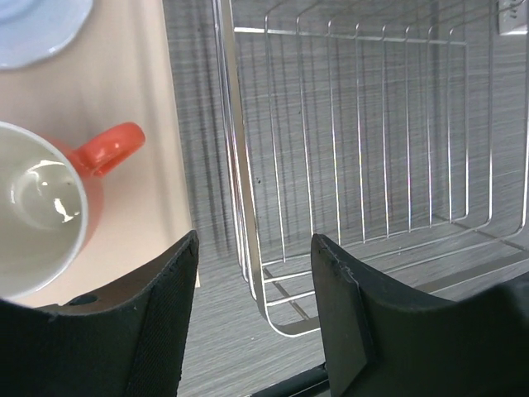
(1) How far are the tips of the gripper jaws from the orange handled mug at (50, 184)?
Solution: I estimate 17.5 centimetres.
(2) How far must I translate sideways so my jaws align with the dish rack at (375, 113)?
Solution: My estimate is 12.1 centimetres to the right.
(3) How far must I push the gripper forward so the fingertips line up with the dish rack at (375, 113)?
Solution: Approximately 20.5 centimetres.
